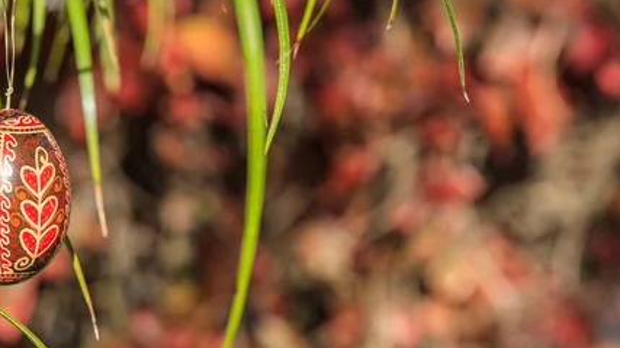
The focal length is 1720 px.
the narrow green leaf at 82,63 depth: 56.4 centimeters
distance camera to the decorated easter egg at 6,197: 56.2 centimeters
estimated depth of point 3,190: 56.2 centimeters
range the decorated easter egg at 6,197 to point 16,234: 1.2 centimeters
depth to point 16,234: 56.0 centimeters
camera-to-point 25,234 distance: 56.1 centimeters
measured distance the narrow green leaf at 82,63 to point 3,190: 4.9 centimeters
